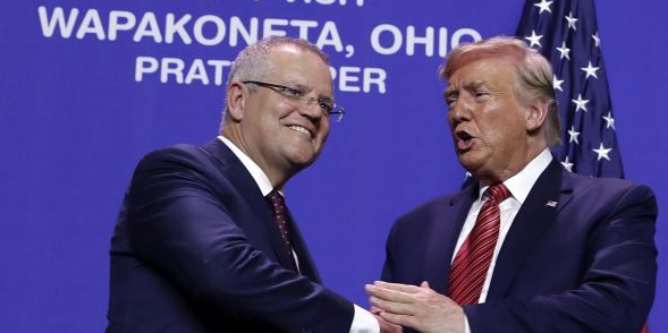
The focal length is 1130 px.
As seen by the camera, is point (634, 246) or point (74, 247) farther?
point (74, 247)

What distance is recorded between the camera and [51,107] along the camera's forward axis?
453 cm

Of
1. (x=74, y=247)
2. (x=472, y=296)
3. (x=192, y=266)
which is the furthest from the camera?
(x=74, y=247)

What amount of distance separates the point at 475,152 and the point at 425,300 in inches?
24.9

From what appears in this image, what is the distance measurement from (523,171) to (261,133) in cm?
76

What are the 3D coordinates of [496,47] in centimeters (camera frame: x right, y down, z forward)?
(47, -35, 326)

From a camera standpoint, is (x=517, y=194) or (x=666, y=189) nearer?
(x=517, y=194)

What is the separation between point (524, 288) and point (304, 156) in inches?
27.9

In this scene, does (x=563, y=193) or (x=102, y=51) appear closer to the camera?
(x=563, y=193)

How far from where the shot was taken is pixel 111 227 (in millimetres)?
4449

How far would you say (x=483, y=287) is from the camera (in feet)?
9.75

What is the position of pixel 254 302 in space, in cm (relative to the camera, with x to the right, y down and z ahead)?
(-18, 30, 250)

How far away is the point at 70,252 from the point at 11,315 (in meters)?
0.34

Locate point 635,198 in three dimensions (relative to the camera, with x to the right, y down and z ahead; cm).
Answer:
(78, 8, 292)

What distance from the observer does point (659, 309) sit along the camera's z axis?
4412 millimetres

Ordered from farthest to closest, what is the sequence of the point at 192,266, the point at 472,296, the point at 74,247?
the point at 74,247 → the point at 472,296 → the point at 192,266

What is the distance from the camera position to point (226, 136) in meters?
3.15

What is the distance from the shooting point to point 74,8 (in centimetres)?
455

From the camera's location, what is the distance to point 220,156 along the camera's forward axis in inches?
116

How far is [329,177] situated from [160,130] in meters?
0.70

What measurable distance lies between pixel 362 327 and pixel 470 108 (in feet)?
2.68

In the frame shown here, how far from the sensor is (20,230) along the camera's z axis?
446 centimetres

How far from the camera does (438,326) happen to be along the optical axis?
271 cm
